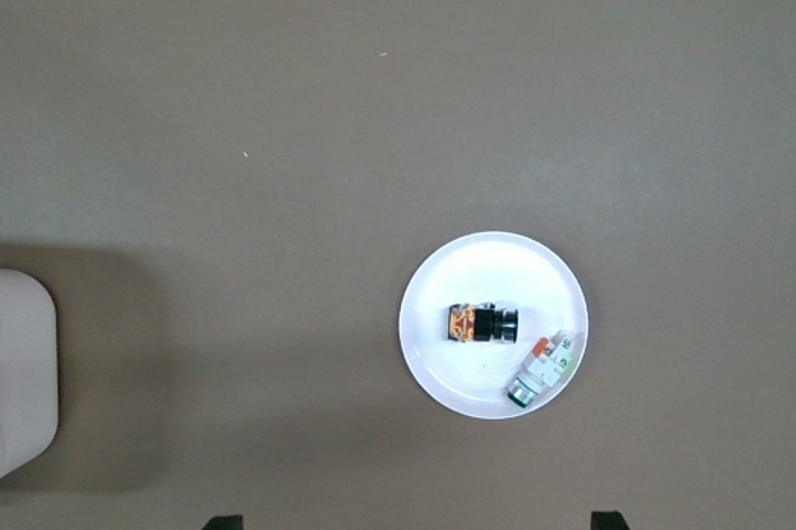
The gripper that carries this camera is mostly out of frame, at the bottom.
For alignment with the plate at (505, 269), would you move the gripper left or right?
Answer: right
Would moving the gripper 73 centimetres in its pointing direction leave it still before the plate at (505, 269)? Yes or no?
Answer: no
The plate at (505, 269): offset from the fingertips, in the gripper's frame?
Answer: right: 6.3 centimetres / up: 5.1 centimetres / forward: 42.4 centimetres
